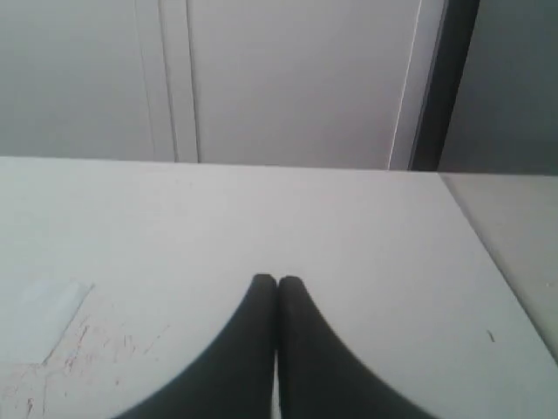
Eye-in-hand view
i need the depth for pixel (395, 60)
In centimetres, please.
The camera is 78.0 centimetres from pixel (395, 60).

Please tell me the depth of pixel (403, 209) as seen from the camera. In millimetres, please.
Around 628 millimetres.

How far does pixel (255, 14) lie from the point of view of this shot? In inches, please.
Close to 29.2 inches.

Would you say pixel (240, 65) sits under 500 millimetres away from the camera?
no

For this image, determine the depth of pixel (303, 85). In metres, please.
0.804 metres.

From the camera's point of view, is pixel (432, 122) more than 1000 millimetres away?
no

